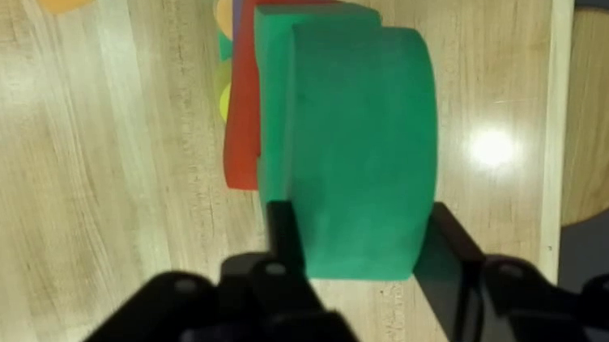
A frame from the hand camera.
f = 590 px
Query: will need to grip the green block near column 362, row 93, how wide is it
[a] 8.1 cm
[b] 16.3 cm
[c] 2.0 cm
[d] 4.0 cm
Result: d
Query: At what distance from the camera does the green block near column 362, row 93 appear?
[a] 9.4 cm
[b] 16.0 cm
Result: b
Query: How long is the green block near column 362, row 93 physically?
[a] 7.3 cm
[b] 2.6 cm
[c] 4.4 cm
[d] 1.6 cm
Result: a
